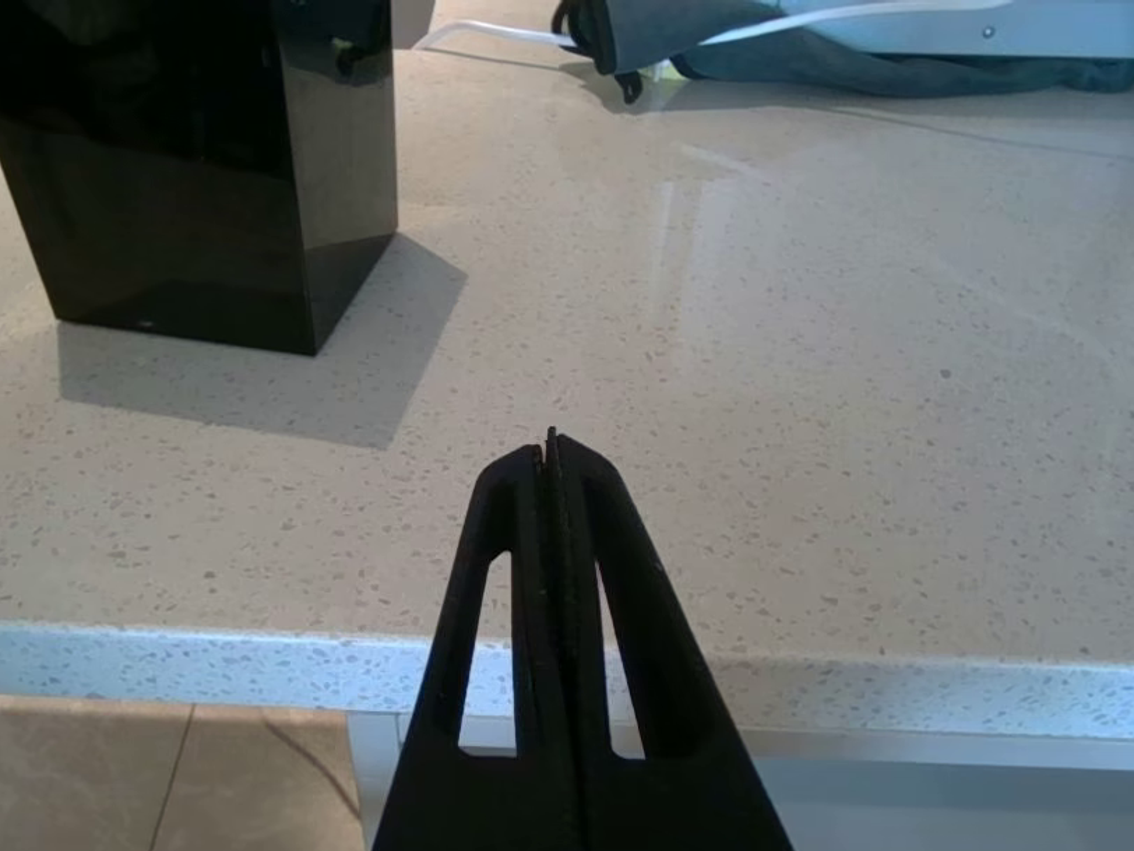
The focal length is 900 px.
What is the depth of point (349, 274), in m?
0.415
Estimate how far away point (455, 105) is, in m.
0.603
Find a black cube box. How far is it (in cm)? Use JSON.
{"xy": [186, 113], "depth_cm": 32.7}
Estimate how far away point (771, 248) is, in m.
0.468
